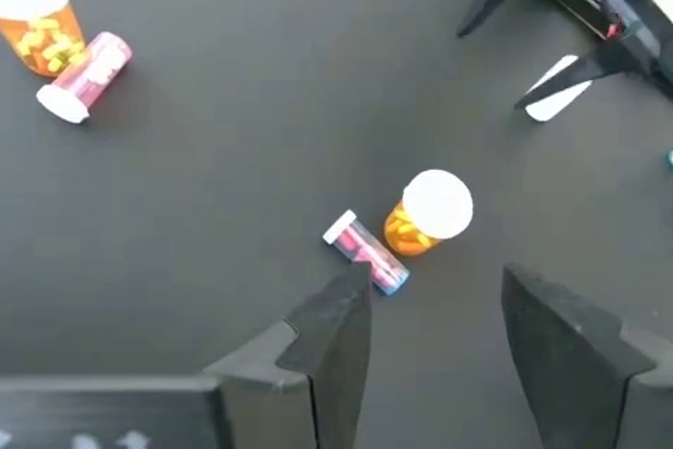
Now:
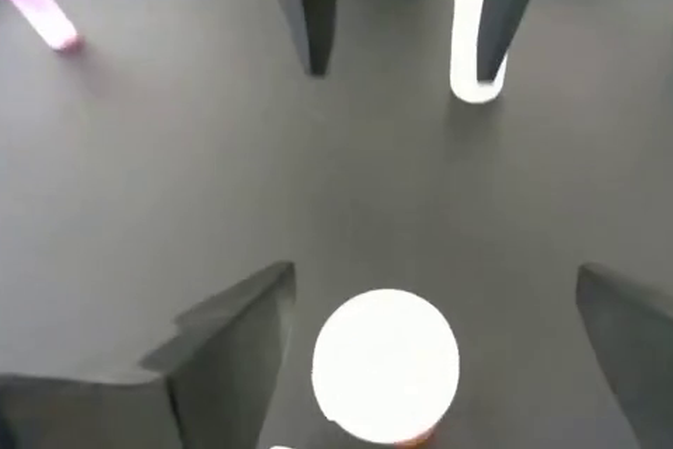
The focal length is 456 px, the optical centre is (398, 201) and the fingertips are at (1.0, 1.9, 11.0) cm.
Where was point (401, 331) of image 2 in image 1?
[448, 199]
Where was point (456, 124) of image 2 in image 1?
[512, 124]
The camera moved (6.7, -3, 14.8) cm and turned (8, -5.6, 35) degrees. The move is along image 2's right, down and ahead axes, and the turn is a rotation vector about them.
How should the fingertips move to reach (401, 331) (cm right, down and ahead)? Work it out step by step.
In image 1: (448, 199)
Lens distortion: small
With the camera's turn undone = (448, 199) rotated by (-8, 5.6, -35) degrees = (500, 217)
Shift in y = 217 - 331 = -114 px
Pixels from centre = 217 - 201 = 16 px
Depth = (focal length * move down - pixels from centre * move ahead) / shift = (456 * (-3) - 16 * 14.8) / (-114) = (-1368 - 236.8) / (-114) = -1604.8 / (-114) = 14.1 cm
Right of the camera = (x - centre x) * depth / focal length = (401 - 398) * 14.1 / 456 = 0.1 cm
Down from the camera = (y - centre y) * depth / focal length = (331 - 201) * 14.1 / 456 = 4.0 cm
Offset = (right, down, depth) - fingertips = (0.1, 4.0, 14.1) - (1.0, 1.9, 11.0) = (-0.9, 2.1, 3.1) cm
Would the fingertips close on that exact spot? no
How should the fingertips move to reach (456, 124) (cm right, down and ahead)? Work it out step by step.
In image 1: (512, 124)
Lens distortion: small
With the camera's turn undone = (512, 124) rotated by (-8, 5.6, -35) degrees = (508, 119)
Shift in x = 508 - 456 = 52 px
Pixels from centre = 508 - 398 = 110 px
Depth = (focal length * move right - pixels from centre * move ahead) / shift = (456 * 6.7 - 110 * 14.8) / 52 = (3055.2 - 1628) / 52 = 1427.2 / 52 = 27.4 cm
Right of the camera = (x - centre x) * depth / focal length = (456 - 398) * 27.4 / 456 = 3.5 cm
Down from the camera = (y - centre y) * depth / focal length = (124 - 201) * 27.4 / 456 = -4.6 cm
Offset = (right, down, depth) - fingertips = (3.5, -4.6, 27.4) - (1.0, 1.9, 11.0) = (2.5, -6.5, 16.4) cm
Would the fingertips close on that exact spot? no
